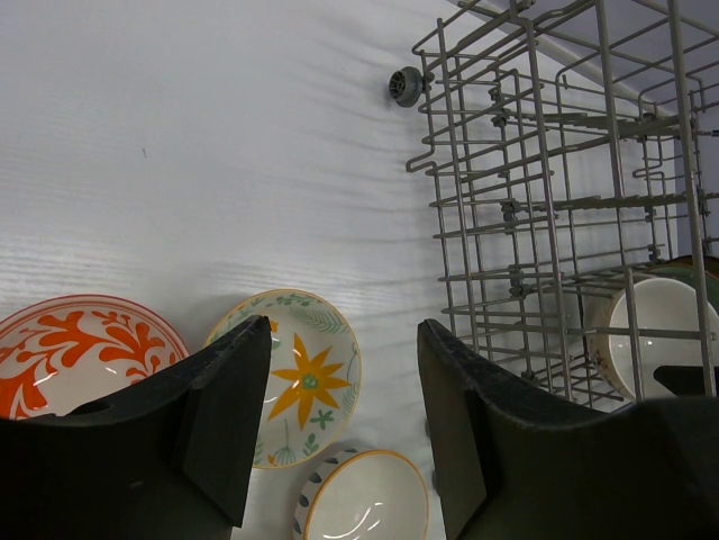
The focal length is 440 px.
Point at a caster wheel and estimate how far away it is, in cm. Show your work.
Location: (406, 83)
Edge pixels: (394, 99), (421, 72)
Size in pixels = √((421 - 394)² + (99 - 72)²) = 38 px
Physical size ≈ 3.4 cm
Depth = focal length · physical size / size in pixels = 440 · 3.4 / 38 = 39.4 cm
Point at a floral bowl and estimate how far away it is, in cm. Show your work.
Location: (316, 368)
Edge pixels: (262, 292), (322, 447)
Size in pixels = √((322 - 262)² + (447 - 292)²) = 166 px
Physical size ≈ 11.9 cm
Depth = focal length · physical size / size in pixels = 440 · 11.9 / 166 = 31.5 cm
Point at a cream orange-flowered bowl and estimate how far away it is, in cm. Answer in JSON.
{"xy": [71, 349], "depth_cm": 26.4}
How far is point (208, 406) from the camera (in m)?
0.090
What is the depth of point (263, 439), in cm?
31.5
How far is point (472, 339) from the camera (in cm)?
43.9
